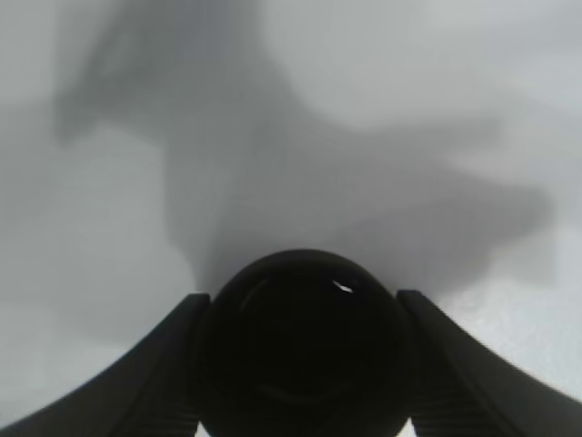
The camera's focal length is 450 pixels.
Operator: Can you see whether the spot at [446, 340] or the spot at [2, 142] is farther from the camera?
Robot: the spot at [2, 142]
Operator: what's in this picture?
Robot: A blurry close-up of a pale grey surface with soft shadows, with a glossy black rounded object and two dark gripper fingers at the bottom.
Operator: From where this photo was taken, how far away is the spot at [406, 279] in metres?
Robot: about 0.159m
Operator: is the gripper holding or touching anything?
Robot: It appears to have a shiny black rounded object between its fingers.
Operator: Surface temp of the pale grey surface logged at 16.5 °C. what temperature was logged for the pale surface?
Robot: 16.5 °C
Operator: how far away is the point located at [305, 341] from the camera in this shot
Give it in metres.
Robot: about 0.152m
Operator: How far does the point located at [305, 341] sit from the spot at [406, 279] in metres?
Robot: about 0.041m
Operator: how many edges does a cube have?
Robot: A cube has 12 edges.
